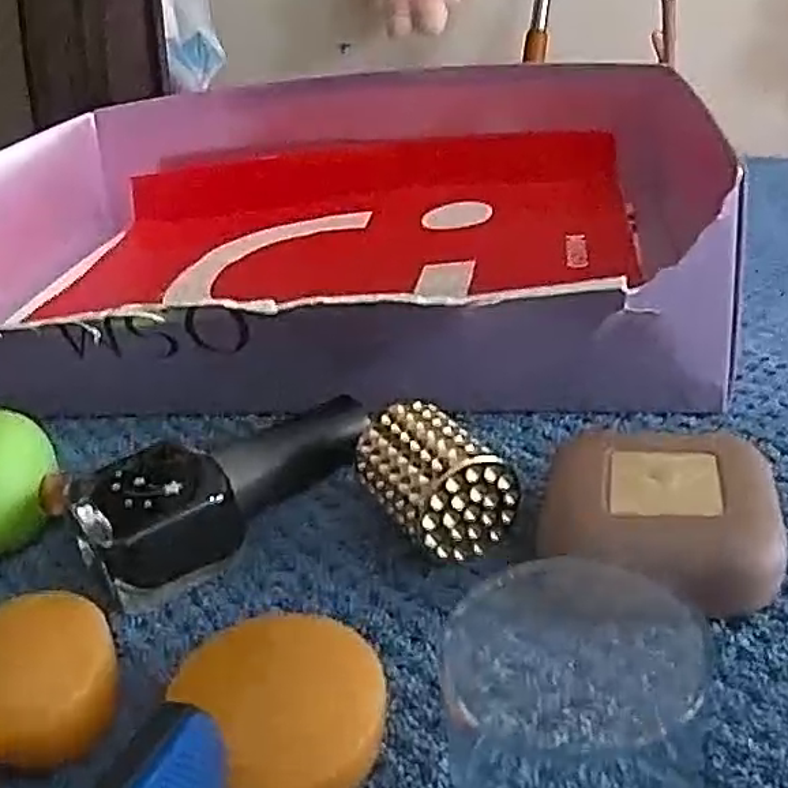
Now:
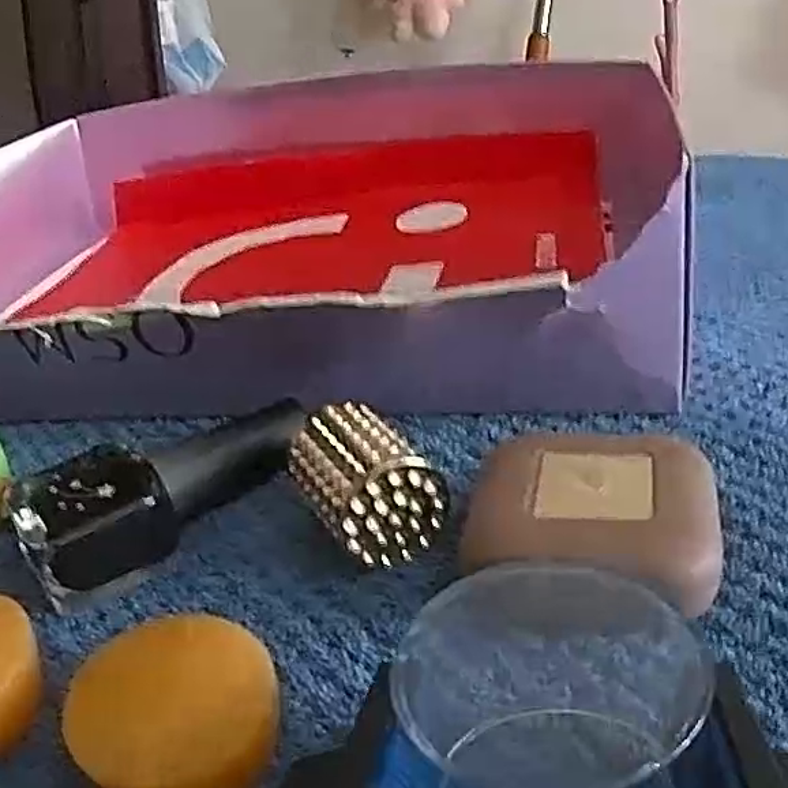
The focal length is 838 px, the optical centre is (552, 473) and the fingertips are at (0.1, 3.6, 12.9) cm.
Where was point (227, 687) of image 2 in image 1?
[338, 687]
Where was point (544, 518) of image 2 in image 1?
[619, 514]
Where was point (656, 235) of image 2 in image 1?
[711, 241]
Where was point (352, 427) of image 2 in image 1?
[424, 425]
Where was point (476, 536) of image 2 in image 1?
[552, 531]
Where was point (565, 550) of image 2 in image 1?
[639, 544]
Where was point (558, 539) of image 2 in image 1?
[632, 534]
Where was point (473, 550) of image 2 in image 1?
[550, 544]
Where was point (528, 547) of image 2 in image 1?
[604, 542]
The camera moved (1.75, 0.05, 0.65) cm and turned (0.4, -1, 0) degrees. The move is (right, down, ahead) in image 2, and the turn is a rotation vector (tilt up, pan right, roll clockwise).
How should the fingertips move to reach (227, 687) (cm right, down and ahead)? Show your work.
In image 1: (338, 687)
Lens distortion: too large to triangulate
Depth by eye: about 12.0 cm
Right of the camera: about -5.0 cm
Down from the camera: about 3.3 cm
From the fingertips = (right, down, depth) - fingertips = (-5.0, 3.3, 12.0) - (0.1, 3.6, 12.9) = (-5.1, -0.3, -0.9) cm
If I closed now, would that point be between the fingertips? no
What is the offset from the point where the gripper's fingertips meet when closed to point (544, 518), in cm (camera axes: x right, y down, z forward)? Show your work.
In image 1: (619, 514)
Lens distortion: small
Without the rotation = (619, 514) rotated by (-0.4, 1, 0) degrees = (634, 520)
Shift in x = 634 - 544 = 90 px
Pixels from centre = 634 - 552 = 82 px
Depth = (focal length * move right - pixels from centre * move ahead) / shift = (838 * 1.75 - 82 * 0.65) / 90 = (1466.5 - 53.3) / 90 = 1413.2 / 90 = 15.7 cm
Right of the camera = (x - centre x) * depth / focal length = (544 - 552) * 15.7 / 838 = -0.1 cm
Down from the camera = (y - centre y) * depth / focal length = (518 - 473) * 15.7 / 838 = 0.8 cm
From the fingertips = (right, down, depth) - fingertips = (-0.1, 0.8, 15.7) - (0.1, 3.6, 12.9) = (-0.2, -2.8, 2.8) cm
If I closed now, would that point be between the fingertips? no
